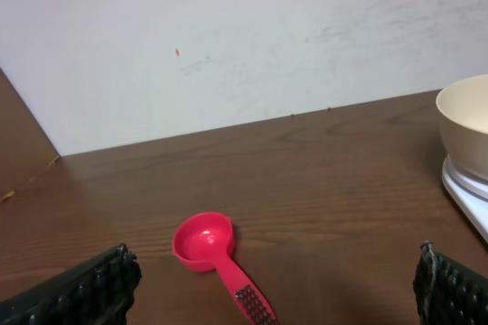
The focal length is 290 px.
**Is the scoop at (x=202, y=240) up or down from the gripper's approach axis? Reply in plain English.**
It's down in the gripper's frame.

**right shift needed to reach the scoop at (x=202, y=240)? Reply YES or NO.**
NO.

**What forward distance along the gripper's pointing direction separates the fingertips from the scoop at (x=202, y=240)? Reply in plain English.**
Around 187mm forward.

